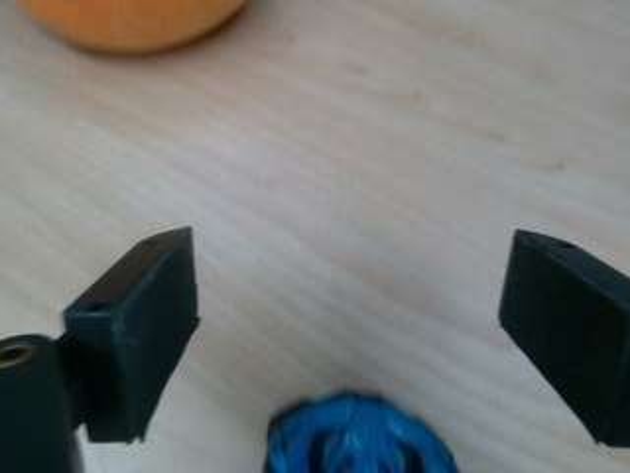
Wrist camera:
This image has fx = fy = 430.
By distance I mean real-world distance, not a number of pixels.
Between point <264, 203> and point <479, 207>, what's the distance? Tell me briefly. The distance of point <264, 203> from point <479, 207> is about 10.4 cm.
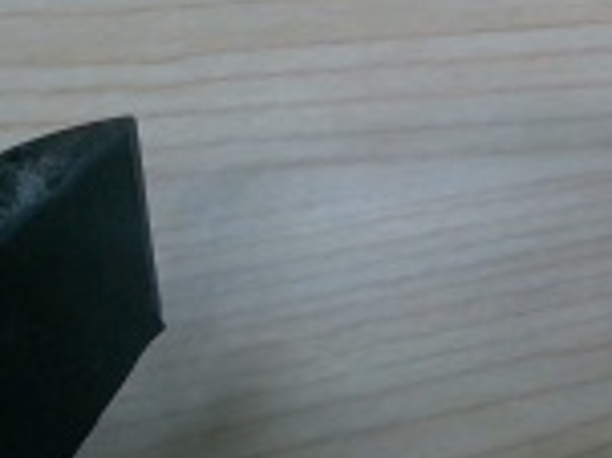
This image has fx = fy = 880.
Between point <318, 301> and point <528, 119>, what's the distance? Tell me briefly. The distance of point <318, 301> from point <528, 119> is about 3.9 cm.
